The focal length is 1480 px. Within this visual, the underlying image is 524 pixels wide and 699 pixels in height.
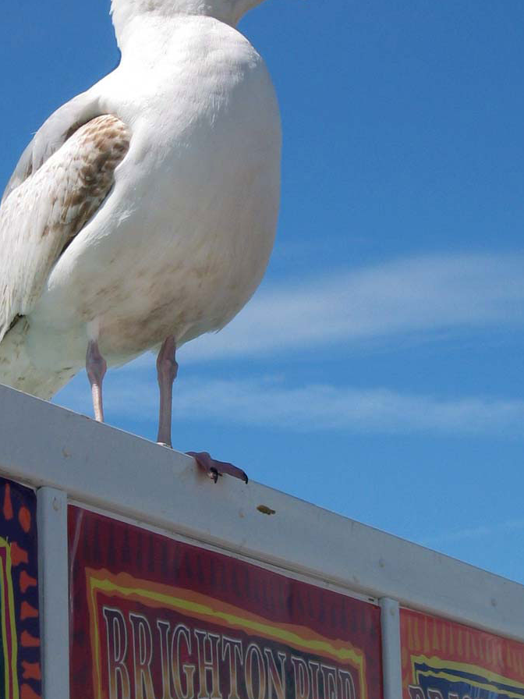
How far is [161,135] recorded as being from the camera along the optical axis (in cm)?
463

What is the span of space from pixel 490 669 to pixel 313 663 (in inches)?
43.0

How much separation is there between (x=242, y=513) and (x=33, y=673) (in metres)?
0.98

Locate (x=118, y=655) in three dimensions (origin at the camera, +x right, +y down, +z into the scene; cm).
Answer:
(-29, 62, 302)

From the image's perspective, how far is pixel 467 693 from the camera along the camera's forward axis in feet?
14.6

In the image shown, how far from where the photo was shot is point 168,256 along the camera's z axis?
4.64 meters

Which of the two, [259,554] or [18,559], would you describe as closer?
[18,559]

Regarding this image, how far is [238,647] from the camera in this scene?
3440mm

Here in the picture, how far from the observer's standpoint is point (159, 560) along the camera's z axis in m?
3.25

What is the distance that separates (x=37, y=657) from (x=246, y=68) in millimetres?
2626

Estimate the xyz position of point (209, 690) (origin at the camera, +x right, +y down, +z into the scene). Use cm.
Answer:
(-12, 75, 331)

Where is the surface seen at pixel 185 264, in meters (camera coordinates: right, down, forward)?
(-0.24, -0.27, 4.69)

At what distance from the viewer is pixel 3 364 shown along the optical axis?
5364mm

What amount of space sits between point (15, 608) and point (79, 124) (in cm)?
263

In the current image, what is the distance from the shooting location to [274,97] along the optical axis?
16.4 feet

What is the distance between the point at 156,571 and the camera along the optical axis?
3218mm

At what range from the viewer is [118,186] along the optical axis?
467 cm

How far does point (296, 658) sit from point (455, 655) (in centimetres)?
91

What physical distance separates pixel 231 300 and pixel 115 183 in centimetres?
59

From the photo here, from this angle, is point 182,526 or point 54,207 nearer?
point 182,526

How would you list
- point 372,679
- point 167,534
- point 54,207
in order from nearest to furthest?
point 167,534
point 372,679
point 54,207

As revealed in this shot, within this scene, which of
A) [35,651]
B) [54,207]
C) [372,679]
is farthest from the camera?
[54,207]
